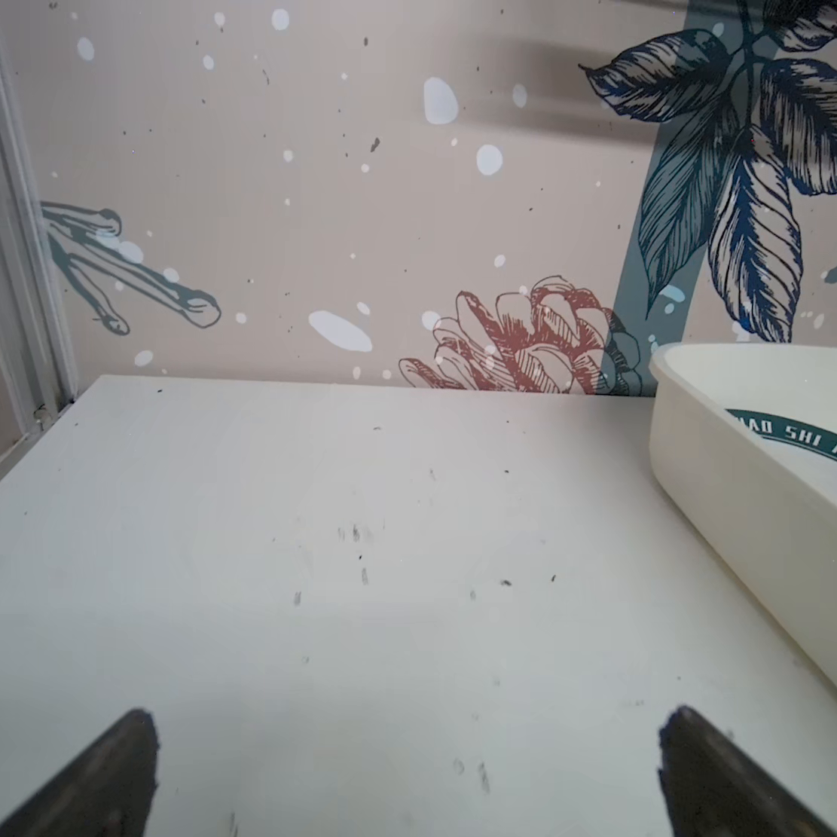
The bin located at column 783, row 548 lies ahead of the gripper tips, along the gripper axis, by 15.2 cm.
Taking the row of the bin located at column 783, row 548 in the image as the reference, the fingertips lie below it.
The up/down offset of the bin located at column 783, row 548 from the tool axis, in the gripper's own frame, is 8.0 cm down.
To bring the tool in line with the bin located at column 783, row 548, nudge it right.
